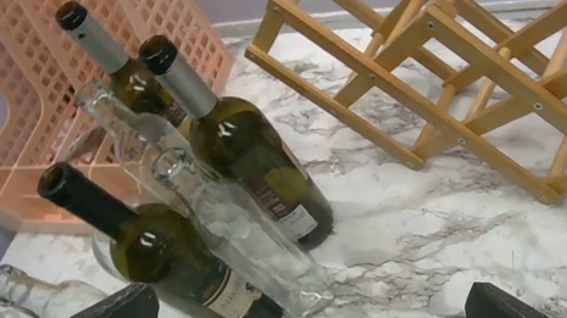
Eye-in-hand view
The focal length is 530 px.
1. Should a person facing the camera turn right to look at the dark green wine bottle at (x=162, y=256)?
yes
2. Hand placement for shoving the dark green wine bottle at (x=162, y=256) toward the gripper: left or right side of it, from the camera's view?
left
